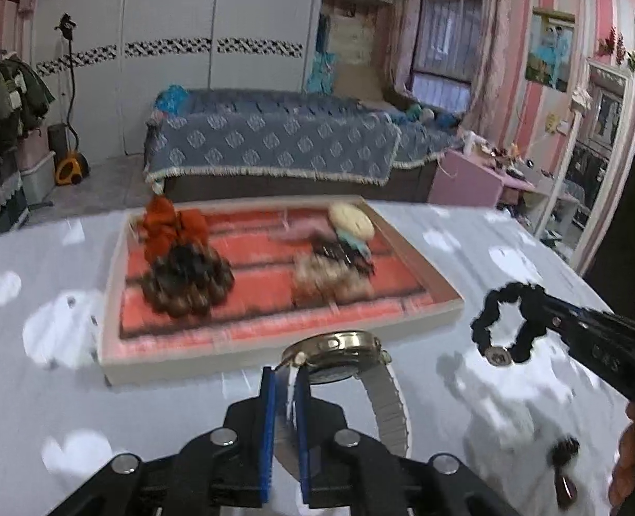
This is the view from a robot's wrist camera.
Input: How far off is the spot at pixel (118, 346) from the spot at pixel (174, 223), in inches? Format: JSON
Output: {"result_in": 6.4}
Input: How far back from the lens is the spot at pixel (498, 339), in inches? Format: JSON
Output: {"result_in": 12.2}
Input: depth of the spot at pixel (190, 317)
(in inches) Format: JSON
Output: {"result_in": 10.8}
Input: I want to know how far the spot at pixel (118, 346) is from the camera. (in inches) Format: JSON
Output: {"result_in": 9.0}
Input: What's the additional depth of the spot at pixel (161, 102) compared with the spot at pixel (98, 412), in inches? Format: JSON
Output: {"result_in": 79.5}
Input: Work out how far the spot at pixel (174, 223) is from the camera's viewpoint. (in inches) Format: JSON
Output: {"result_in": 13.4}
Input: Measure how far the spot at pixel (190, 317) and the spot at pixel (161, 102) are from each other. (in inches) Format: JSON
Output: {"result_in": 102.7}
